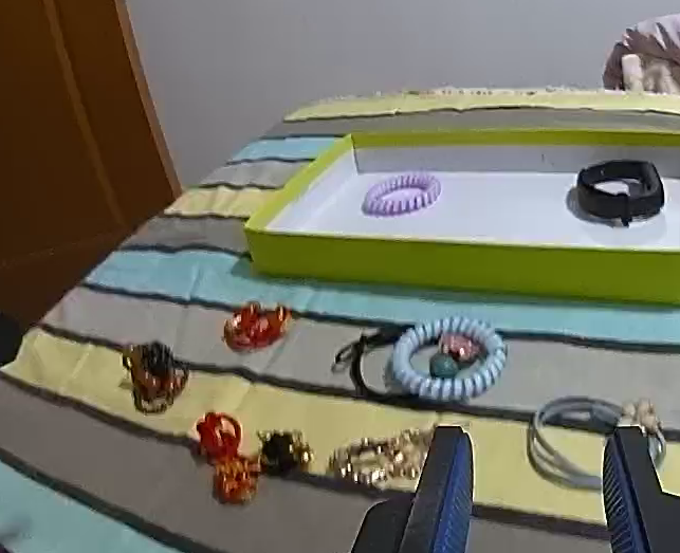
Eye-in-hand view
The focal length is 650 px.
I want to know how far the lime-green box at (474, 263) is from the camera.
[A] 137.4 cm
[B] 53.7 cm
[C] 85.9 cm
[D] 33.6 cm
D
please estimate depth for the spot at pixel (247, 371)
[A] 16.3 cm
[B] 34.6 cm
B
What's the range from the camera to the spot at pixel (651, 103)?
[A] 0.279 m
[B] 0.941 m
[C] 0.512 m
C
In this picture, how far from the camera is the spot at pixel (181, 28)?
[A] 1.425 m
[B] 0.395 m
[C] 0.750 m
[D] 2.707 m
A
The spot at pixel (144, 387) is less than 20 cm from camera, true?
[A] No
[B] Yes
A
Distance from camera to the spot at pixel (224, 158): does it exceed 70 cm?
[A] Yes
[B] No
A
